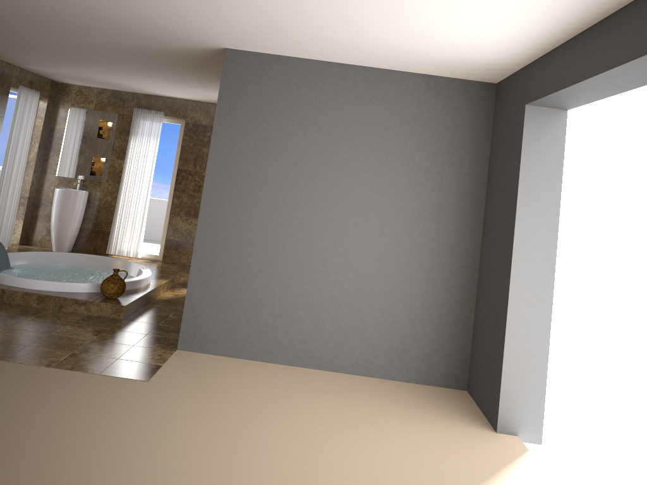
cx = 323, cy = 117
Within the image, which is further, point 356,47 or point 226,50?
point 226,50

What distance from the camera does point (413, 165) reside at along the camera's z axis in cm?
455

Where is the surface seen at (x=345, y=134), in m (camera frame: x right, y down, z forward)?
(0.18, 0.15, 4.59)

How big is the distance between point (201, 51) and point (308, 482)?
136 inches

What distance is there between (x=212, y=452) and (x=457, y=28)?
8.95ft

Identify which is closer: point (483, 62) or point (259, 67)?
point (483, 62)

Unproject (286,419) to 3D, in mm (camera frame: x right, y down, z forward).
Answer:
(-227, 1862, 3358)

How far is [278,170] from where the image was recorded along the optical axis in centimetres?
455

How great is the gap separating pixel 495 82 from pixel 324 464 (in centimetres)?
310

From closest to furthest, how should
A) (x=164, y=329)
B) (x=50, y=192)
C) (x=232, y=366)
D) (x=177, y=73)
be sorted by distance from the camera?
(x=232, y=366) → (x=164, y=329) → (x=177, y=73) → (x=50, y=192)

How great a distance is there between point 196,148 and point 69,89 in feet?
7.22

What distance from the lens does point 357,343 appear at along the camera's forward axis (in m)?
4.37

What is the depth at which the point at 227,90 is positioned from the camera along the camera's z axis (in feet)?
15.2

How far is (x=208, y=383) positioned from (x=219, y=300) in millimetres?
742

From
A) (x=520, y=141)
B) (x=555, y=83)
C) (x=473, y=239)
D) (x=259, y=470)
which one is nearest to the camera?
(x=259, y=470)

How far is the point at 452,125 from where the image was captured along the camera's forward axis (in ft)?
15.1

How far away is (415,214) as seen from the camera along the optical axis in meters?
4.50

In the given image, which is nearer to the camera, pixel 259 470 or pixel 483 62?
pixel 259 470

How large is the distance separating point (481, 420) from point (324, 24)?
9.58ft

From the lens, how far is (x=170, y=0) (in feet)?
11.7

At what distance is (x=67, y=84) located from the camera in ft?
28.0

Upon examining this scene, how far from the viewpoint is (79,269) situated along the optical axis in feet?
21.2

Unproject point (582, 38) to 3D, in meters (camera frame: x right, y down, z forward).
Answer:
(1.46, -0.44, 3.08)
